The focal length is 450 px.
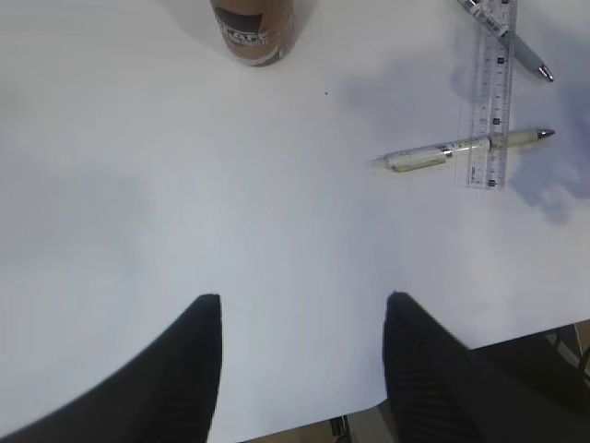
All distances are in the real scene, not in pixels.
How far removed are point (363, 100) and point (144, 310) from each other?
9.77 inches

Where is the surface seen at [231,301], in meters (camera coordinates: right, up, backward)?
(-0.052, -0.077, -0.368)

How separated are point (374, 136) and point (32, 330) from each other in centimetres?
31.8

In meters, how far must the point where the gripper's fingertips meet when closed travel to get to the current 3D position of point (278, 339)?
0.26

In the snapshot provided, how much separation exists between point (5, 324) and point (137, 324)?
0.11 m

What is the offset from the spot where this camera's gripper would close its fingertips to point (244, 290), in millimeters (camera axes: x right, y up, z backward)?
(-44, -36, -248)

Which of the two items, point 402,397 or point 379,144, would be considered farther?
point 379,144

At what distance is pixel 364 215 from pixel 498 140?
123 millimetres

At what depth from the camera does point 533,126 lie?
375 millimetres

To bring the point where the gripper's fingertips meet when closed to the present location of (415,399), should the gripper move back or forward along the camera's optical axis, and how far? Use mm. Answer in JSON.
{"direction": "back", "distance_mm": 25}

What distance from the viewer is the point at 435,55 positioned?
379 millimetres

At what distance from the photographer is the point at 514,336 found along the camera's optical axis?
1.198 ft

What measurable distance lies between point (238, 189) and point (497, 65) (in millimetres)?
235

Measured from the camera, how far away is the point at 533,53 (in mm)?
374

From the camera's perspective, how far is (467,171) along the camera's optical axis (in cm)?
37.2

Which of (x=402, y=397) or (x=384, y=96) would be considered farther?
(x=384, y=96)

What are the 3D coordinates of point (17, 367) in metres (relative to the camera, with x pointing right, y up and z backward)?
(-0.222, -0.129, -0.366)

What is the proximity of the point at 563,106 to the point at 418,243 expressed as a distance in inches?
6.46

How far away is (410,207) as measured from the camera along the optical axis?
1.218ft

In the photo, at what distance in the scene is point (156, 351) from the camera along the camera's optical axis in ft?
0.29

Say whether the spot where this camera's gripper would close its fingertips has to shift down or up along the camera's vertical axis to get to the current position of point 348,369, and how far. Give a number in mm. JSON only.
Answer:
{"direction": "down", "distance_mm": 98}

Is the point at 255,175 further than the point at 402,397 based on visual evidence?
Yes

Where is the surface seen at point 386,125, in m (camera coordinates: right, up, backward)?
(0.075, 0.067, -0.376)

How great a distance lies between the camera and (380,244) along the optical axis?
0.37 metres

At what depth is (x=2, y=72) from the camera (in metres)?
0.38
